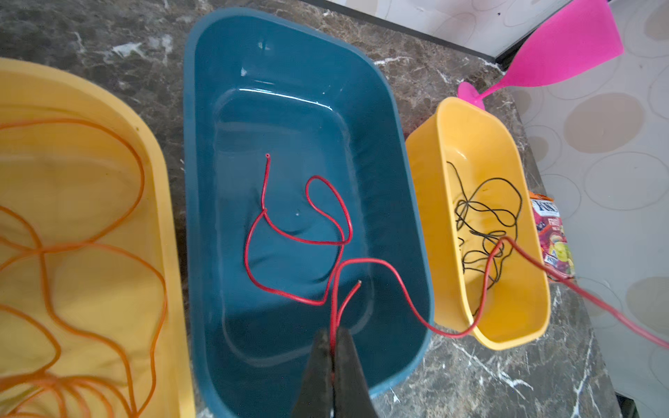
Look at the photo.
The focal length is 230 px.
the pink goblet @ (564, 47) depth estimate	292 millimeters
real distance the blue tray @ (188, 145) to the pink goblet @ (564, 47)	433 millimeters
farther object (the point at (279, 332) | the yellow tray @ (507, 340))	the yellow tray @ (507, 340)
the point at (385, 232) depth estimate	219 millimeters
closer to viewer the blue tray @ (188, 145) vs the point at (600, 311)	the blue tray @ (188, 145)
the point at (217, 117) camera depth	194 millimeters
